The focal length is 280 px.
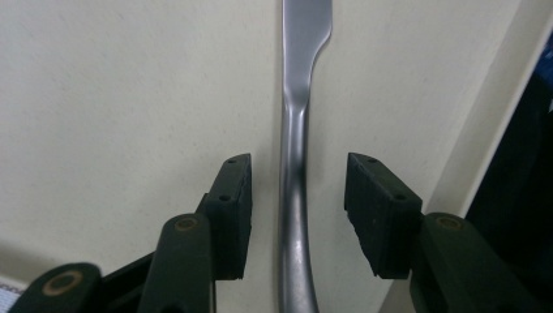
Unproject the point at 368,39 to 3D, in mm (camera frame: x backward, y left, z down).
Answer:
(-126, -41, -52)

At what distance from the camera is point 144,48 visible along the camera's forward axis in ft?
0.385

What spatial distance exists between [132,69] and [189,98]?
0.026m

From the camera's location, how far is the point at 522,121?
5.82 inches

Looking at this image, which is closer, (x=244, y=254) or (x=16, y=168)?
(x=244, y=254)

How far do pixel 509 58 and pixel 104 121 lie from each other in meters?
0.180

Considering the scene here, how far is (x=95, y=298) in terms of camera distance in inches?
1.99

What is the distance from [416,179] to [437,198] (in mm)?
13

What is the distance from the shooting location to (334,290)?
0.135 metres

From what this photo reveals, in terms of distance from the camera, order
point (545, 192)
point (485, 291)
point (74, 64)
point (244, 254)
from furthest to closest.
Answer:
point (545, 192), point (74, 64), point (244, 254), point (485, 291)

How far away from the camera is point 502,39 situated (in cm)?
13.0

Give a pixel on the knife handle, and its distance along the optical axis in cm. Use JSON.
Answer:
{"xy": [294, 196], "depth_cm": 11.9}

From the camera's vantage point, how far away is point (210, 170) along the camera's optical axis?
125 millimetres

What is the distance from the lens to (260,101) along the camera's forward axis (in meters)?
0.125

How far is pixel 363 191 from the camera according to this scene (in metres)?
0.087

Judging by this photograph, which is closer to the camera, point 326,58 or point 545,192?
point 326,58

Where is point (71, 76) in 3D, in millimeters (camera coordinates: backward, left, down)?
(-116, 85, -33)

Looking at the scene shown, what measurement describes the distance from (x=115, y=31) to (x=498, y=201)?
0.201m
